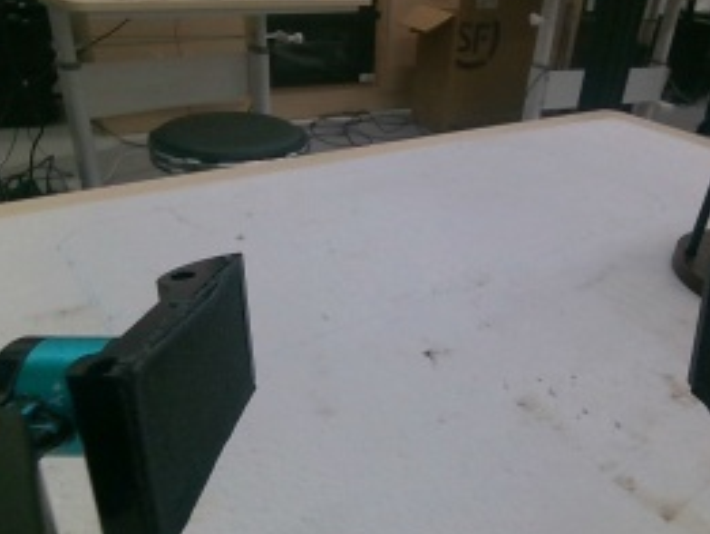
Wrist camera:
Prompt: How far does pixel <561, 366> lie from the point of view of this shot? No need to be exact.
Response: about 27 centimetres

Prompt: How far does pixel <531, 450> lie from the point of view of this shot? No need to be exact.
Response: about 22 centimetres

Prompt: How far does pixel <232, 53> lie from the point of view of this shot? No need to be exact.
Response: about 216 centimetres

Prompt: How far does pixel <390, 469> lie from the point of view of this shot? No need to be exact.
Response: about 22 centimetres

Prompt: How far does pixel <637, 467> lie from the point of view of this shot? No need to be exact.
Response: about 22 centimetres

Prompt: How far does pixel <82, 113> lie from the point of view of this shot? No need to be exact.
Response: about 174 centimetres

